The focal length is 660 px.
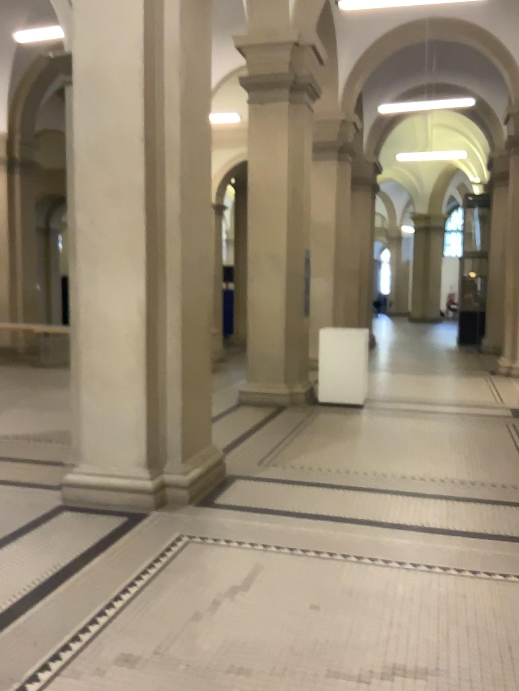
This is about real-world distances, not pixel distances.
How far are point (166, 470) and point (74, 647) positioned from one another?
1.93m

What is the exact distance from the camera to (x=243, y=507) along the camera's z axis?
4705 millimetres

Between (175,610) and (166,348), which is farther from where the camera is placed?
(166,348)

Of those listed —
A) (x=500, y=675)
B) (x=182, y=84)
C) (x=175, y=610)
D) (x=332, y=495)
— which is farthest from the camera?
(x=332, y=495)

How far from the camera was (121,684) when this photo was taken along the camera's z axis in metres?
2.64

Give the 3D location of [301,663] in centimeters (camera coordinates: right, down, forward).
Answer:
(18, 133, 279)

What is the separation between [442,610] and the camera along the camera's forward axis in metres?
3.22

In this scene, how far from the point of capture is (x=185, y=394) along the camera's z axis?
4.81 metres

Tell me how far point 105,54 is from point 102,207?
1.03 m

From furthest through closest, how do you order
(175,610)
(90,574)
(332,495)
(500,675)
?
(332,495) → (90,574) → (175,610) → (500,675)

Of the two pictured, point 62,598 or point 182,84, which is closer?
point 62,598

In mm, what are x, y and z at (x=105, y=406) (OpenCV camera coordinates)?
(-1102, 435, 4743)

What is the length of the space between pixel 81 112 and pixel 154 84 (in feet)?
1.78

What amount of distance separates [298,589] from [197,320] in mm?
2062

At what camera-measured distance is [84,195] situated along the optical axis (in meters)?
4.60

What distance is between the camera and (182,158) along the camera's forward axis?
4627 mm

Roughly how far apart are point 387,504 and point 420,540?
2.12ft

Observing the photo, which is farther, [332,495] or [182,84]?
[332,495]

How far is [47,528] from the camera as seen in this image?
427cm

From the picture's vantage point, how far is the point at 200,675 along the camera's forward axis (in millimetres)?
2702

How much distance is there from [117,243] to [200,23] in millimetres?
1674

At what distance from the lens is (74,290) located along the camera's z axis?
15.5 ft

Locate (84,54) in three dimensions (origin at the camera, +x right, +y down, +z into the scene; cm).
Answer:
(-121, -202, 455)
